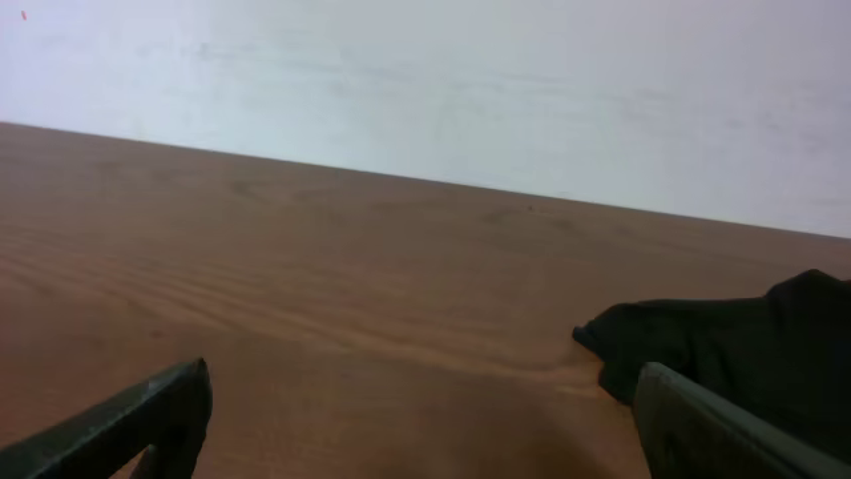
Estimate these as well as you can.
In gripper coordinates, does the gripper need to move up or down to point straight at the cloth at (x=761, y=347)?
It's down.
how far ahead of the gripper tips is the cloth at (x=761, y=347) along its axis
About 19.7cm.
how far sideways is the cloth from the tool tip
My estimate is 26.3cm right.
